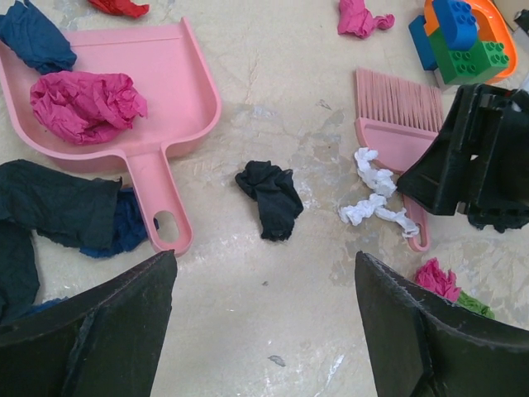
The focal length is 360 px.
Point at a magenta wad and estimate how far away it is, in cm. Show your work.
Position in the image: (85, 102)
Edges: (88, 73), (88, 144)
Size in the image = 144 - 73 = 71 px
True size ≈ 4.9 cm
Depth = focal length * true size / size in the image = 360 * 4.9 / 71 = 24.8 cm
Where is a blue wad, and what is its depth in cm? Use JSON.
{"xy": [33, 37], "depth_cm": 23.8}
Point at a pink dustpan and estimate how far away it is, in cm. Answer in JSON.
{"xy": [168, 83], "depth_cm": 29.6}
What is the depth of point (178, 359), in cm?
24.4
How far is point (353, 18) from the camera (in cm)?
38.4
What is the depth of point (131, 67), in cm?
28.8
